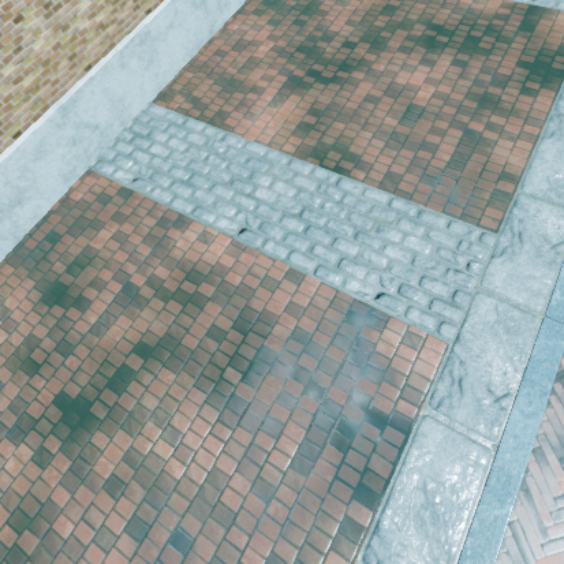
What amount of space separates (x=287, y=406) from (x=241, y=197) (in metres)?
2.42

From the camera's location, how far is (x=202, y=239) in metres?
5.11

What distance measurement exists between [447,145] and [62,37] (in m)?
4.61

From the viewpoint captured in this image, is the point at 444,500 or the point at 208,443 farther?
the point at 208,443

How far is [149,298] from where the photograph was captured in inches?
195

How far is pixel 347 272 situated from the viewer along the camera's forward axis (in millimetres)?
4515

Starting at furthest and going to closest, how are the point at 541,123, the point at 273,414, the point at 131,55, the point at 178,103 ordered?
the point at 178,103 → the point at 131,55 → the point at 541,123 → the point at 273,414

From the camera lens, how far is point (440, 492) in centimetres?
363

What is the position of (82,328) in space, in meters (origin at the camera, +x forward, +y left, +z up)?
(5.00, 2.08, -0.45)

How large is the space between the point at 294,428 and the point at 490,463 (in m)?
1.66

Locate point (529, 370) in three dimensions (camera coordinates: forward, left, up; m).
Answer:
(3.76, -2.18, -0.77)

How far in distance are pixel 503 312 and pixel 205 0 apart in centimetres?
587

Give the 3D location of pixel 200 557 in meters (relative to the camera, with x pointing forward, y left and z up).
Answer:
(3.93, 0.62, -2.17)

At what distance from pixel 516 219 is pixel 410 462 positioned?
8.52 feet

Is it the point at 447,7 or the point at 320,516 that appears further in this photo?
the point at 447,7

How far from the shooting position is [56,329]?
16.6 feet

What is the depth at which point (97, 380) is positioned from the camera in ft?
15.5

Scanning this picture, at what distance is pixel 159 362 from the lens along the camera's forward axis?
4.65 metres

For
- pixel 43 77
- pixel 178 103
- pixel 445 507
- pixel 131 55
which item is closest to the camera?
pixel 445 507

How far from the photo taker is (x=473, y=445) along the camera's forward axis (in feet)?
12.1

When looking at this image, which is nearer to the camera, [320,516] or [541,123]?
[320,516]

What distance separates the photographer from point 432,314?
415 cm

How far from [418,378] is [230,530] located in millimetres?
1999
